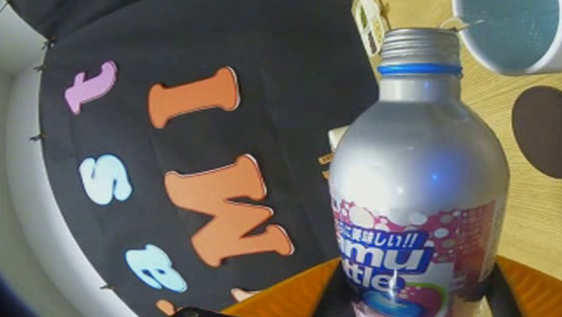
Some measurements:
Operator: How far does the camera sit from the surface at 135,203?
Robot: That's 0.760 meters.
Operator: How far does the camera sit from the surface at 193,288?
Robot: That's 0.781 meters.
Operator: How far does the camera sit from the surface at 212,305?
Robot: That's 0.789 meters.
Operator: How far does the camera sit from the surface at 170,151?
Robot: That's 0.733 meters.
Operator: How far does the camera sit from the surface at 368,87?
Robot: That's 0.668 meters.
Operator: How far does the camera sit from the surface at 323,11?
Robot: That's 0.653 meters.
